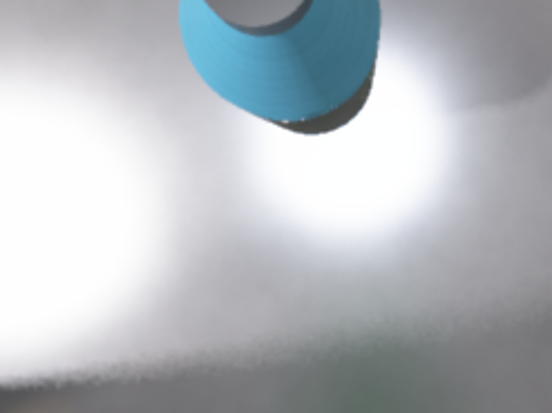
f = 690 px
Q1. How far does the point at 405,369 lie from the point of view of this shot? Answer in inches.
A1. 14.3

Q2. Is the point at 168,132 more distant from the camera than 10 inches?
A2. Yes.

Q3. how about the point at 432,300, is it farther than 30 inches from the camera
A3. No.

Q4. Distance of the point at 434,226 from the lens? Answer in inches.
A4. 14.0

